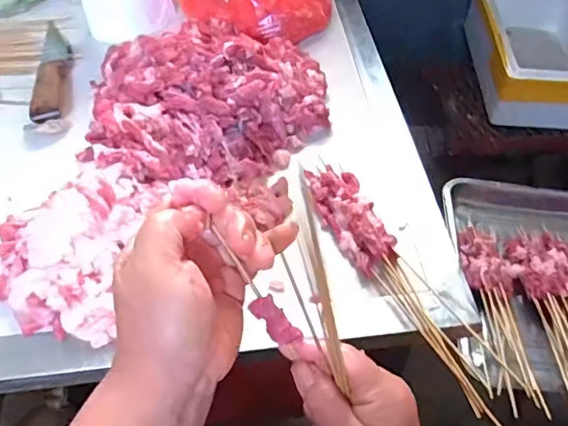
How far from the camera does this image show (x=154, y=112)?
549mm

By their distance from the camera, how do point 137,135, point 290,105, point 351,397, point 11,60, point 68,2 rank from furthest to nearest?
point 68,2 → point 11,60 → point 290,105 → point 137,135 → point 351,397

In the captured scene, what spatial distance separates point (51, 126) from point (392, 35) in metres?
0.85

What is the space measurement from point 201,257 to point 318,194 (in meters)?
0.22

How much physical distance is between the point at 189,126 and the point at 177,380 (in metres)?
0.33

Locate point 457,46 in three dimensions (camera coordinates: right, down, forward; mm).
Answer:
(399, -384, 1136)

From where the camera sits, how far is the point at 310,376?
0.33 metres

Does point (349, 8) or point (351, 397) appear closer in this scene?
point (351, 397)

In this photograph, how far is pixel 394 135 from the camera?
1.963ft

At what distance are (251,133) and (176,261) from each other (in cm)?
30.1

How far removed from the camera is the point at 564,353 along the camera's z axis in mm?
581

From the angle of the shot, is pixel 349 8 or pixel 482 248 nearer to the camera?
pixel 482 248

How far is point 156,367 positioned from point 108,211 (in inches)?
9.29

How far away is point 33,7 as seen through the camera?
788 mm

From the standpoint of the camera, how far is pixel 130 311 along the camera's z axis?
27.3 cm

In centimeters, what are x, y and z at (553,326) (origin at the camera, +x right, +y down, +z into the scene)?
(33.3, 14.0, 60.8)

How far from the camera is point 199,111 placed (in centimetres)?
54.5

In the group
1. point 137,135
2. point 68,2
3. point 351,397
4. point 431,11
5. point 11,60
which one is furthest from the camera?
point 431,11

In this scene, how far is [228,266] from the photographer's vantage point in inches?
12.78

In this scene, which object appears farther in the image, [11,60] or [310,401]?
[11,60]

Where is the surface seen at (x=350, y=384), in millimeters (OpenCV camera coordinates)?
(42, 107, 320)

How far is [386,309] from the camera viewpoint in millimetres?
452

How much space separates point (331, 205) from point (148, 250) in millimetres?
259
